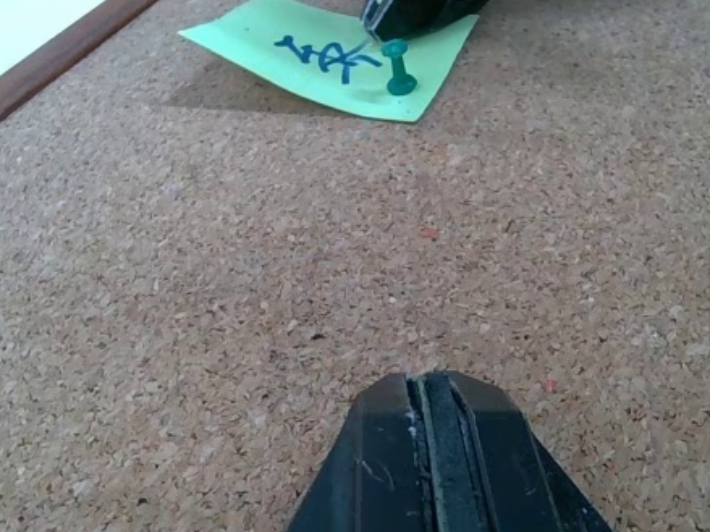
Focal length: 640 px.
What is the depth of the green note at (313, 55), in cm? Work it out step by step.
Real size ≈ 7.8 cm
Endpoints: (196, 43), (451, 70)
Size in the image = √((451 − 196)² + (70 − 43)²) = 256 px
Distance from the camera = focal length × real size / size in the image = 640 × 7.8 / 256 = 19.5 cm
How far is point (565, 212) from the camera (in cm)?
13.5
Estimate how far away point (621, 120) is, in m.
0.151
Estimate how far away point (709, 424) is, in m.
0.100
